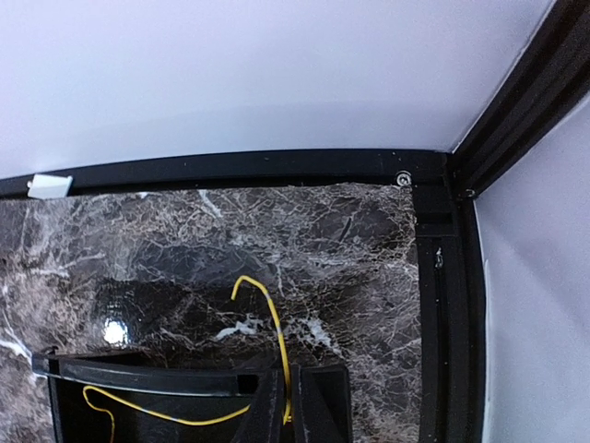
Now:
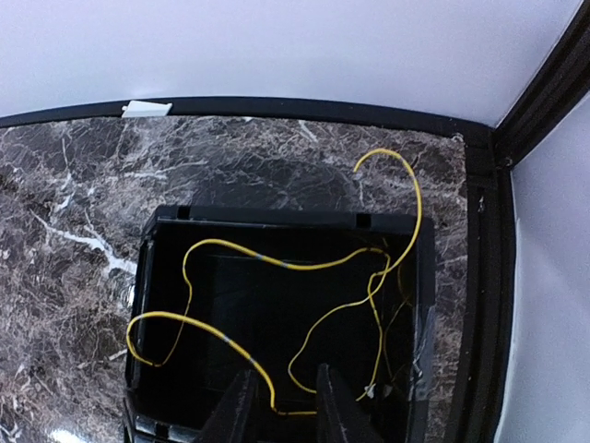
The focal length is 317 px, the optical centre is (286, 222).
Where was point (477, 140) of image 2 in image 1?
[430, 174]
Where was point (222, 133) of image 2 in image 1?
[117, 216]
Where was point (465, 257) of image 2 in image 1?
[418, 340]
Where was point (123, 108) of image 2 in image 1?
[28, 184]
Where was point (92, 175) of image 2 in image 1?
[4, 271]
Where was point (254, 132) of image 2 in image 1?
[151, 212]
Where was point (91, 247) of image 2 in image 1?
[15, 353]
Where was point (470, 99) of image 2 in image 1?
[415, 126]
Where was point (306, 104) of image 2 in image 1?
[212, 161]
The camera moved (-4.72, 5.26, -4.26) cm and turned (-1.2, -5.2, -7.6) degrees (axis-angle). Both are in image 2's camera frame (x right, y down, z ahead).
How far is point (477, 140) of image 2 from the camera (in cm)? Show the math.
Match in image 1: (430, 174)
Lens distortion: too large to triangulate
Estimated depth ≈ 25.4 cm
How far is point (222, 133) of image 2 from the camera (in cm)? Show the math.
Match in image 1: (117, 216)
Lens distortion: too large to triangulate
Estimated depth ≈ 26.2 cm
